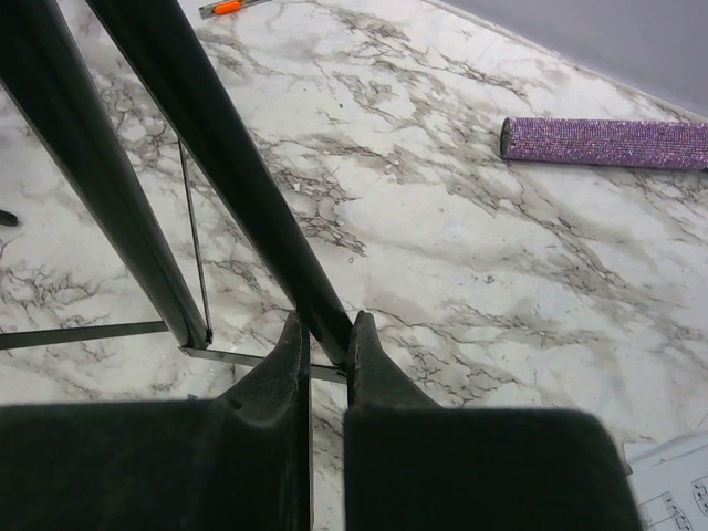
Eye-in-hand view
Question: For this image, determine the depth of the point at (398,357). (in centimetres)
Answer: 32.2cm from the camera.

Question: Of the two, the point at (308,280) and the point at (65,187), which one is farther back?
Answer: My answer is the point at (65,187).

Question: So is the point at (402,91) further from the camera than 100cm, would you say? Write 1 for yes and 0 for no.
Answer: 0

Question: What is the depth value of the point at (295,23)? (in centimetres)
Answer: The camera is 49.1cm from the point at (295,23).

Question: How far does the point at (48,158) lie from the point of view of this shot? (in centimetres)
Answer: Estimated at 39.8cm.

Question: Estimate how far from the lens the point at (469,482) is. (in centimetres)
Answer: Somewhere near 3.0cm.

